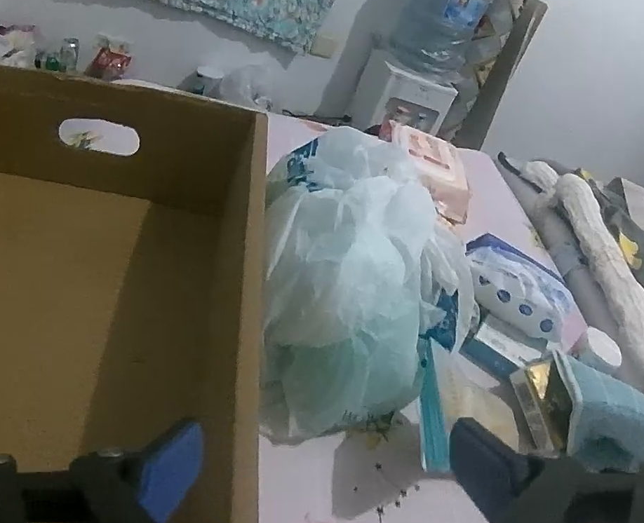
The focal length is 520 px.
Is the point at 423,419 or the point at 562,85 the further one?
the point at 562,85

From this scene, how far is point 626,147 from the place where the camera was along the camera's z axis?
2049 mm

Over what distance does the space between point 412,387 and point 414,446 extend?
53 mm

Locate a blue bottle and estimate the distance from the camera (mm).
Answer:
(445, 12), 1506 mm

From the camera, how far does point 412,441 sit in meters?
0.365

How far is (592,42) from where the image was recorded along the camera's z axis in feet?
5.759

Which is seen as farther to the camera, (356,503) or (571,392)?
(571,392)

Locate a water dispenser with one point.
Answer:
[410,96]

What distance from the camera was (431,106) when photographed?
5.623ft

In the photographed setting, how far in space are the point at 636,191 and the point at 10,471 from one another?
968 mm

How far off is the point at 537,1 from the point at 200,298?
1.737 metres

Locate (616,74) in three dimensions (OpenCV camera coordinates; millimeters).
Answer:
(1212, -804, 1837)

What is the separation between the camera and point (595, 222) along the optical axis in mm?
653

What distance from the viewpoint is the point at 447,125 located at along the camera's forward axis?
1.853 metres

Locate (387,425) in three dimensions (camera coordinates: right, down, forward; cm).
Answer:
(4.8, 12.0, 36.9)

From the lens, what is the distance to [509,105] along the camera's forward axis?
1.912 m

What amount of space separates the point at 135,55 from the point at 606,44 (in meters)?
1.816

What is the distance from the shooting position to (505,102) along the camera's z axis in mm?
1903

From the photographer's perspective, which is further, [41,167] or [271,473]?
[41,167]
